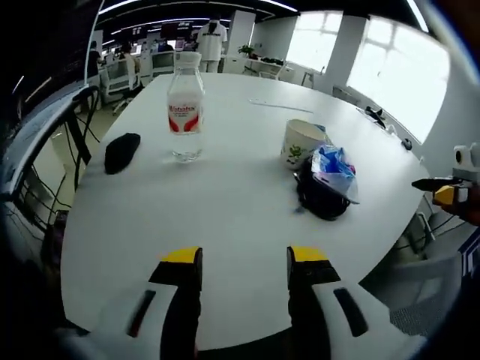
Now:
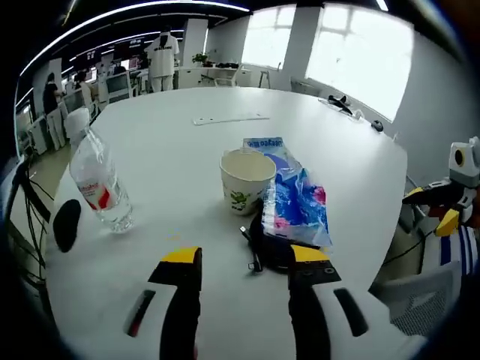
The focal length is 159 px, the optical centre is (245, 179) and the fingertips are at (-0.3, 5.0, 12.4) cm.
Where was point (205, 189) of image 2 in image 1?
[261, 148]
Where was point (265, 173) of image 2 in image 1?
[316, 135]
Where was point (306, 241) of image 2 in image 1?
[341, 191]
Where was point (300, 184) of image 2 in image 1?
[338, 156]
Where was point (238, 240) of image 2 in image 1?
[289, 185]
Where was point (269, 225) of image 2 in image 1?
[316, 173]
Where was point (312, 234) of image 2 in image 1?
[347, 185]
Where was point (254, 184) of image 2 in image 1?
[309, 140]
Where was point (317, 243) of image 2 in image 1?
[349, 195]
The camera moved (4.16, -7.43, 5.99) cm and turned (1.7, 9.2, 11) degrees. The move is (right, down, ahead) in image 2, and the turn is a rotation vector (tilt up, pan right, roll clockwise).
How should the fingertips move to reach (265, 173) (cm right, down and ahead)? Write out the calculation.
Match in image 1: (316, 135)
Lens distortion: too large to triangulate
Depth ≈ 21.4 cm
Right of the camera = (x − centre x) × depth ÷ focal length = (265 − 245) × 21.4 ÷ 159 = 2.7 cm
Down from the camera = (y − centre y) × depth ÷ focal length = (173 − 179) × 21.4 ÷ 159 = -0.8 cm
From the fingertips = (right, down, depth) − fingertips = (2.7, -0.8, 21.4) − (-0.3, 5.0, 12.4) = (3.0, -5.8, 9.0) cm
Between the fingers? no
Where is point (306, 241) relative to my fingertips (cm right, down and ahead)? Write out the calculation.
Match in image 1: (341, 191)
Lens distortion: too large to triangulate
Depth ≈ 17.0 cm
Right of the camera ≈ 7.3 cm
Down from the camera ≈ 7.5 cm
From the fingertips = (right, down, depth) − fingertips = (7.3, 7.5, 17.0) − (-0.3, 5.0, 12.4) = (7.6, 2.5, 4.6) cm
Between the fingers? no
